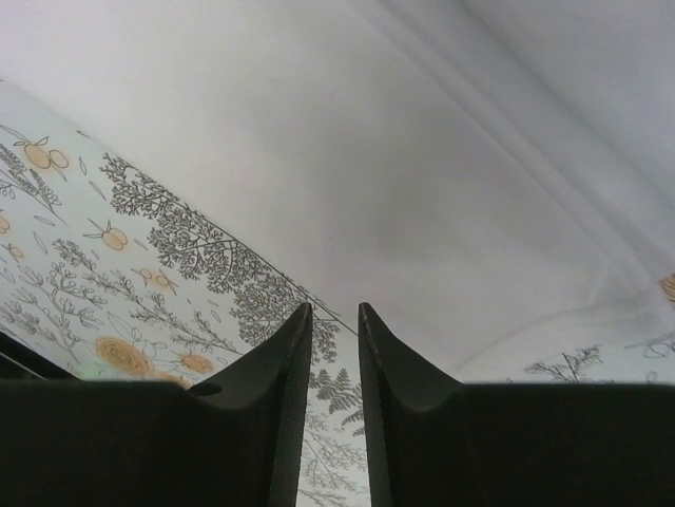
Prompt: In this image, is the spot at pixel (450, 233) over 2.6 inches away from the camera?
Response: yep

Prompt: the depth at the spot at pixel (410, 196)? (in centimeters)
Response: around 15.2 centimeters

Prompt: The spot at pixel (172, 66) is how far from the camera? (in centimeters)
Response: around 14.1 centimeters

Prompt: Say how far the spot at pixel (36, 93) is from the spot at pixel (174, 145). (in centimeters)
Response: around 5.8 centimeters

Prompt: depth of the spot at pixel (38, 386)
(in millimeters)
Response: around 34 millimeters

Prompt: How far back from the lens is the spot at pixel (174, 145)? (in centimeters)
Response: around 16.1 centimeters

